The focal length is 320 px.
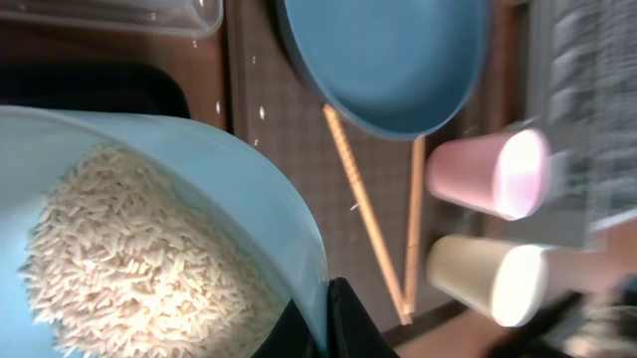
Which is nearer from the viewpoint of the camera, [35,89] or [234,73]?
[35,89]

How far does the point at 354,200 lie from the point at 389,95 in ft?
0.327

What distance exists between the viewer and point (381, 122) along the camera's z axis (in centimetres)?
26.7

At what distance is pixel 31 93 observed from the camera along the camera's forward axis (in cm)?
16.6

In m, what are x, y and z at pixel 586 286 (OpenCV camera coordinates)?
(0.494, 0.200, 0.595)

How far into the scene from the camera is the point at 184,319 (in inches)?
5.32

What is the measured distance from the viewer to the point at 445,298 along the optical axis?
372mm

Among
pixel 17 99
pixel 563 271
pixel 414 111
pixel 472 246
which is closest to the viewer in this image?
pixel 17 99

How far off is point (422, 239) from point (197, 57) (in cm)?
27.1

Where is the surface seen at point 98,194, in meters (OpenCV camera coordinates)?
(-0.082, 0.005, 0.117)

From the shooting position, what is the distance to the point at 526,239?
0.395 metres

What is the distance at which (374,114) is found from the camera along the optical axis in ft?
0.910

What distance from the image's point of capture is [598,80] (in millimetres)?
331

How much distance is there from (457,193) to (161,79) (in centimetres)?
26.3

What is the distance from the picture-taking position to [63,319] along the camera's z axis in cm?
12.5

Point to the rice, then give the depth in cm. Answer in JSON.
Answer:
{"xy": [130, 260], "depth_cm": 12.8}

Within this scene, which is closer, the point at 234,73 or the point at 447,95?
the point at 234,73
